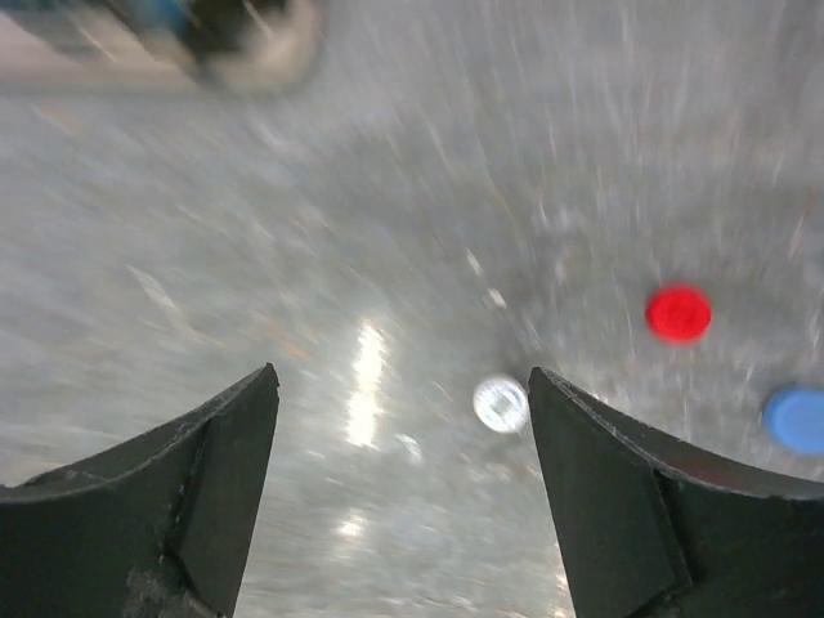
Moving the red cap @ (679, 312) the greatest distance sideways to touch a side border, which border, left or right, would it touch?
Left
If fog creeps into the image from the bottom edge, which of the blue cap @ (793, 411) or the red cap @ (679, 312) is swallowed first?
The blue cap
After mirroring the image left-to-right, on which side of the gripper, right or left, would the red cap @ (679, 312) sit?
Left
